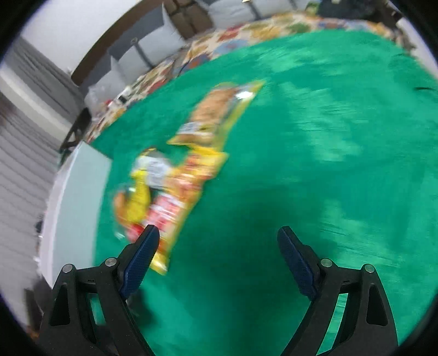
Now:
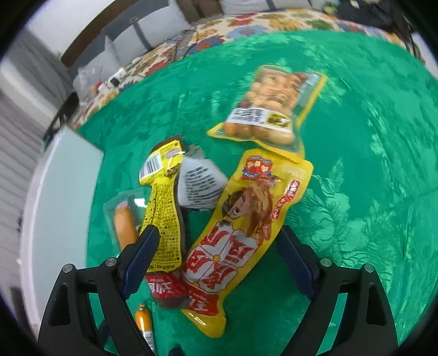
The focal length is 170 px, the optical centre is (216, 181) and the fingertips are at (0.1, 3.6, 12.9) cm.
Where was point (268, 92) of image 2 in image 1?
[205, 108]
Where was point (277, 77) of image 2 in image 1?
[215, 95]
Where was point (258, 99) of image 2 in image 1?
[198, 114]
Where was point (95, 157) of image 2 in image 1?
[105, 163]
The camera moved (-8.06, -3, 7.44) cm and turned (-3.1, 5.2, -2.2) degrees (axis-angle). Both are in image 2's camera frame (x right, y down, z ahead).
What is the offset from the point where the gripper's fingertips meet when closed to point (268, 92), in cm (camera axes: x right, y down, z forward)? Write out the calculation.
In image 1: (205, 108)
Lens distortion: too large to triangulate
Depth by eye ≈ 13.9 cm
Right of the camera ≈ 4.9 cm
Down from the camera ≈ -8.5 cm
Offset = (right, down, depth) - fingertips = (4.9, -8.5, 13.9) - (0.1, 3.6, 12.9) = (4.8, -12.1, 1.0) cm
Between the fingers? no
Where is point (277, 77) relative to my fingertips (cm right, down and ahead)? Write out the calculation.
In image 1: (215, 95)
Lens distortion: too large to triangulate
Depth by eye ≈ 14.5 cm
Right of the camera ≈ 6.3 cm
Down from the camera ≈ -10.9 cm
Offset = (right, down, depth) - fingertips = (6.3, -10.9, 14.5) - (0.1, 3.6, 12.9) = (6.2, -14.5, 1.6) cm
Between the fingers? no
